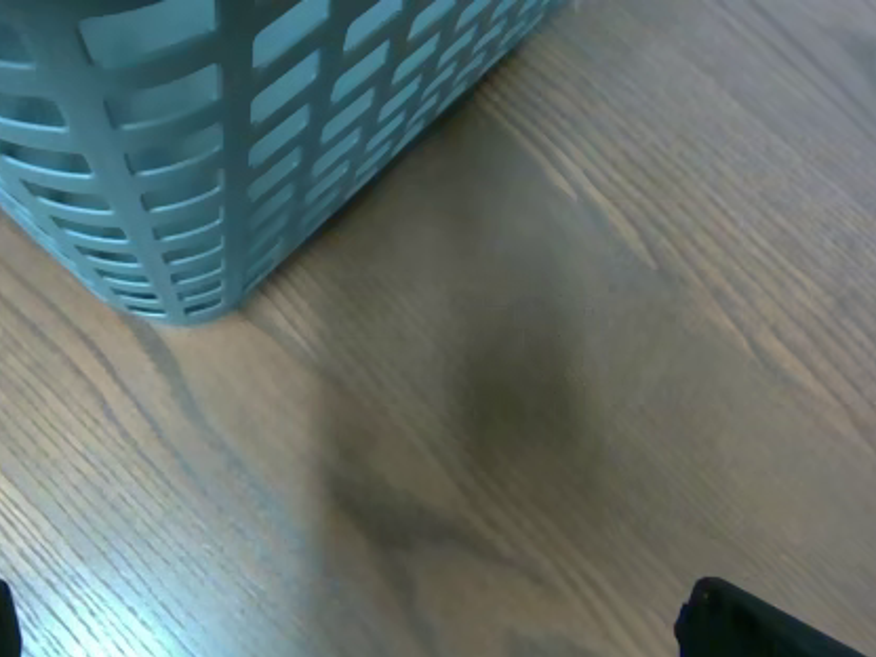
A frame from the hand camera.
to point at the basket at (167, 127) how must the gripper move in left right and up down
No need to be exact. -> 4 cm left and 6 cm up, then it's aligned.
How far away along the pointing direction is the basket at (167, 127) from the gripper fingertips? No need to be exact. -> 10 cm or so.
